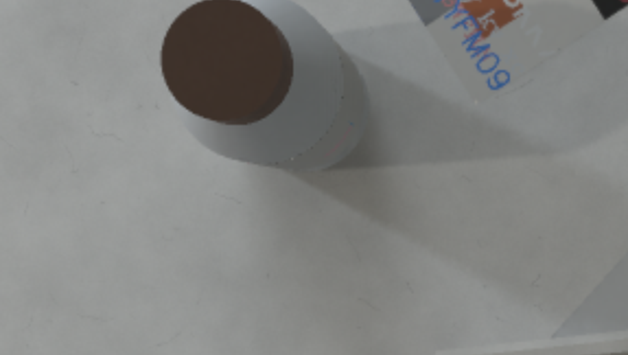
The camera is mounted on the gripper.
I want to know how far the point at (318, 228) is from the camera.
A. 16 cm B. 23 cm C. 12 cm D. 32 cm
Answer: D
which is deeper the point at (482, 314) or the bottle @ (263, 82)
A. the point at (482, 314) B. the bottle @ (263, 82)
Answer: A
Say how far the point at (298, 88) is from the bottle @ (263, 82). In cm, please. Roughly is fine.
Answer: 2 cm.
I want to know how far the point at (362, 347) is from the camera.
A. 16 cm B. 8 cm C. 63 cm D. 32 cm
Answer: D
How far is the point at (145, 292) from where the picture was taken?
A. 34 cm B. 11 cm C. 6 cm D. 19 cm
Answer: A
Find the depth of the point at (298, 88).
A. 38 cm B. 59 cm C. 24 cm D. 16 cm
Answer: C
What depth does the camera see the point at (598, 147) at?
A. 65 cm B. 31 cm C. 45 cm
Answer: B
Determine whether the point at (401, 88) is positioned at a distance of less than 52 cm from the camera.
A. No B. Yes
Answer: B
